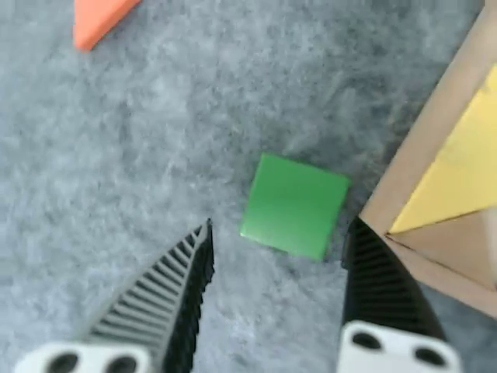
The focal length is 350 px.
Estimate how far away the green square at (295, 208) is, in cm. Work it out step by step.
Actual size ≈ 3.5 cm
Endpoints: (249, 194), (336, 220)
Apparent size = √((336 − 249)² + (220 − 194)²) = 91 px
Depth = focal length × actual size / apparent size = 350 × 3.5 / 91 = 13.5 cm
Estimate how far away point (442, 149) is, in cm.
12.9
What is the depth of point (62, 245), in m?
0.159
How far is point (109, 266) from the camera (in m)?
0.159
